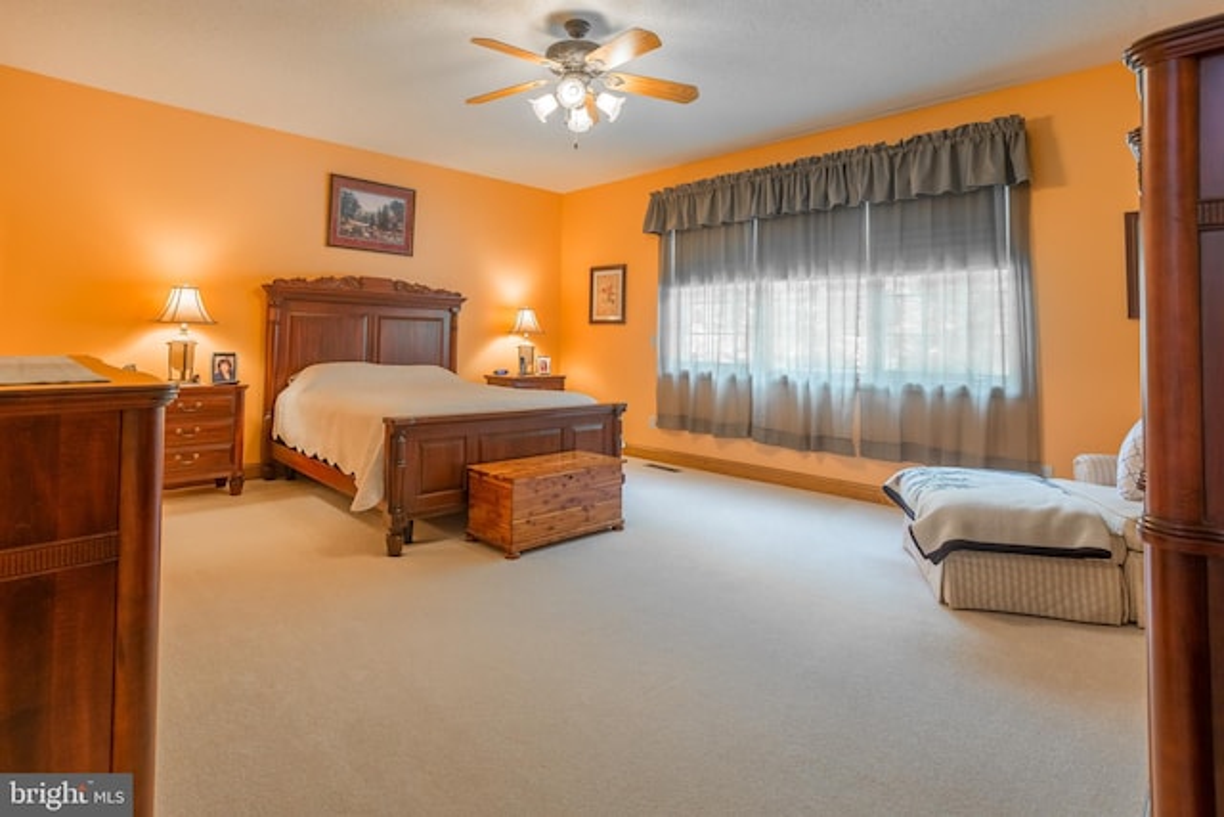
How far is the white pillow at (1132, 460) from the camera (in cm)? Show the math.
Edges: (1140, 418), (1139, 502)
True size ≈ 35.1 cm
Size in the image = √((1140 - 1139)² + (502 - 418)²) = 84 px
Focal length ≈ 630 px
Distance from the camera = focal length × true size / size in the image = 630 × 35.1 / 84 = 263.2 cm
